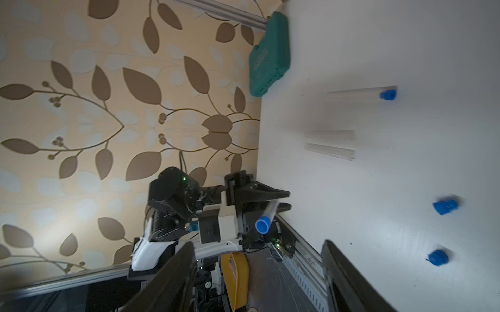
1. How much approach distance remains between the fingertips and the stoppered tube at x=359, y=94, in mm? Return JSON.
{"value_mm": 298}
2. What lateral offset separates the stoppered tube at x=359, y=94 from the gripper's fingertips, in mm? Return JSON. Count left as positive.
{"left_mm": -206}
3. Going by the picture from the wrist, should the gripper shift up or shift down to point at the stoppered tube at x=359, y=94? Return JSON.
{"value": "up"}
